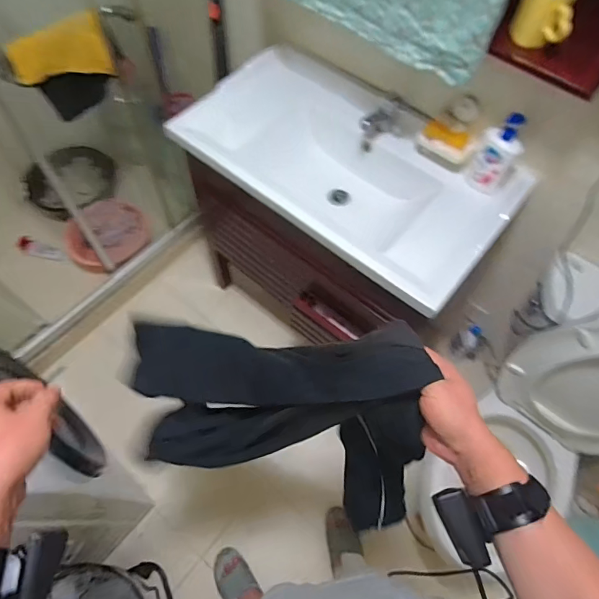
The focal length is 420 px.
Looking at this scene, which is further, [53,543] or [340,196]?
[340,196]

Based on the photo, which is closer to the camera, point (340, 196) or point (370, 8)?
point (370, 8)

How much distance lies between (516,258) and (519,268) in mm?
29

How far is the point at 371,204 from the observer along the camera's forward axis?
118.5cm

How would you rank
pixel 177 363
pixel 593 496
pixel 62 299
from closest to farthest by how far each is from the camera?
1. pixel 177 363
2. pixel 593 496
3. pixel 62 299

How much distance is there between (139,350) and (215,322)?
1085 millimetres

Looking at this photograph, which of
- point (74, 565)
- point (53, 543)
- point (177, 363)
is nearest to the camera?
point (53, 543)

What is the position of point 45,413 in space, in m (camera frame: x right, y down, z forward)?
(-0.247, 0.111, 0.408)

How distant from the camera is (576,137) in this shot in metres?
0.940

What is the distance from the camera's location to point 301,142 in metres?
1.179

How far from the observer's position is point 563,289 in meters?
1.035

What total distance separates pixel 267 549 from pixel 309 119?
134.9 centimetres

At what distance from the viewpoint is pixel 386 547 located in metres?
1.205

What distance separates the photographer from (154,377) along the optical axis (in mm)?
751

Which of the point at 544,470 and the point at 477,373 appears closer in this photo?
the point at 544,470

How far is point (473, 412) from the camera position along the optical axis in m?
0.447

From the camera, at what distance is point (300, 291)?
129.4 cm

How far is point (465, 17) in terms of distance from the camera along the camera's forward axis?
76.3 cm

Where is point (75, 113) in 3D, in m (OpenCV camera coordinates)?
(-0.647, -0.536, 1.212)

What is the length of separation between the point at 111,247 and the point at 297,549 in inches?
53.51

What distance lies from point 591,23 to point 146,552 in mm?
1767

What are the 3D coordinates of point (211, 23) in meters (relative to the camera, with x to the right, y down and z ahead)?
(-0.259, -0.809, 1.232)

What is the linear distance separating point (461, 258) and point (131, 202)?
1519 mm
